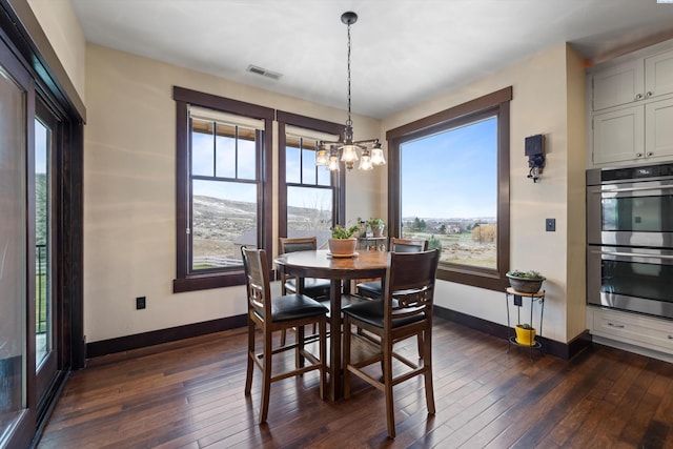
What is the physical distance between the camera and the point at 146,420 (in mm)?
1808

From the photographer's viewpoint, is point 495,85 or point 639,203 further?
point 495,85

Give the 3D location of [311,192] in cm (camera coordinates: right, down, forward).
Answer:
(-33, -42, 403)

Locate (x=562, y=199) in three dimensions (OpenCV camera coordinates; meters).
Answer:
(1.99, -0.22, 2.65)

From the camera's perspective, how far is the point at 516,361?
2572 mm

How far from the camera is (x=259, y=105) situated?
349 centimetres

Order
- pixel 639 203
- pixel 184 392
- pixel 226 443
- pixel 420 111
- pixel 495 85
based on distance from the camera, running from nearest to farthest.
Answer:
1. pixel 226 443
2. pixel 184 392
3. pixel 639 203
4. pixel 495 85
5. pixel 420 111

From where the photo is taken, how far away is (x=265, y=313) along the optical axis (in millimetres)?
1822

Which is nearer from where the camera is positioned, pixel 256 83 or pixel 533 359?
pixel 533 359

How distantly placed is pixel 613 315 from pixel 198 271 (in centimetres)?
403

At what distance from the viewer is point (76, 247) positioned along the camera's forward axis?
2414mm

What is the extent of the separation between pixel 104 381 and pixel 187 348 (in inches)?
26.3

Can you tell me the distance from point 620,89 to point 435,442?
3.28 meters

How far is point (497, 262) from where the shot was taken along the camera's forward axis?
10.4 ft

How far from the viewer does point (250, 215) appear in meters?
3.54

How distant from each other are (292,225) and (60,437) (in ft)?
8.75

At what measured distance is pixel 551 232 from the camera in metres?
2.72

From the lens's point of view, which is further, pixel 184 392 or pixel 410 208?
pixel 410 208

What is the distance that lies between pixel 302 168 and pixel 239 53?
1.50m

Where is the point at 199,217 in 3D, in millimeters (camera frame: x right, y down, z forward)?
(-1474, -79, 3227)

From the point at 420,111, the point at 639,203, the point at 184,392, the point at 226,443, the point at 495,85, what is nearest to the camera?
the point at 226,443

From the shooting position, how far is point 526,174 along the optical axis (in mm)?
2914

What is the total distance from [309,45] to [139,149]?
6.05ft
